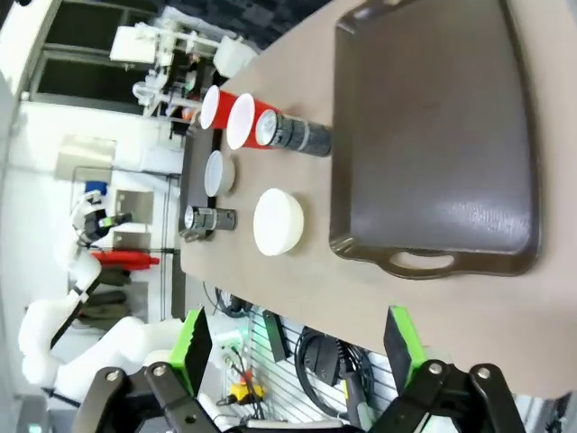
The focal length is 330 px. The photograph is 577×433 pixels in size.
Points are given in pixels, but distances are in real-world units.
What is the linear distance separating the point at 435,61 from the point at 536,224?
0.760 feet

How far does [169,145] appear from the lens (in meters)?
3.806

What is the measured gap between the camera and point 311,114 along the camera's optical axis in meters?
0.555

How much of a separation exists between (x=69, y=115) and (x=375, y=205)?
4050 mm

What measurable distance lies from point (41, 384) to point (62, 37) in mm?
4134

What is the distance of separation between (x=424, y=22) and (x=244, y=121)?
12.83 inches

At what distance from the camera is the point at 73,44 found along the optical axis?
295.8 cm

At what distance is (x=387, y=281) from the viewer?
40.3 centimetres

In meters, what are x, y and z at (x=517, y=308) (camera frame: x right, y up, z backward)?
(0.220, -0.083, -0.260)

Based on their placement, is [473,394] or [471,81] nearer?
[473,394]

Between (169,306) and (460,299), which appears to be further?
(169,306)

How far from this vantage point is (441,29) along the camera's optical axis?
333 mm

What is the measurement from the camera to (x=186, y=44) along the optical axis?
8.080 feet

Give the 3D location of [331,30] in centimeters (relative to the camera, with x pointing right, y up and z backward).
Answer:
(6.9, 34.9, -51.6)

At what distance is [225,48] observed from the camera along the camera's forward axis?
233.8 cm

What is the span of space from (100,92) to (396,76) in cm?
406.6

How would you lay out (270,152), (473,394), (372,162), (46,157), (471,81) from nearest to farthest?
1. (473,394)
2. (471,81)
3. (372,162)
4. (270,152)
5. (46,157)

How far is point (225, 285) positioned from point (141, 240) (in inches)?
135.38

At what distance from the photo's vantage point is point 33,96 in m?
2.826

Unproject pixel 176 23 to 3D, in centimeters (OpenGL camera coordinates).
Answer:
(-99.9, 171.4, -230.0)

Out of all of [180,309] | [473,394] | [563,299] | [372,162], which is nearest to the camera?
[473,394]

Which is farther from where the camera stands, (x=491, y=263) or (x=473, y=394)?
(x=491, y=263)

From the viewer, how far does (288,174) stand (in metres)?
0.603
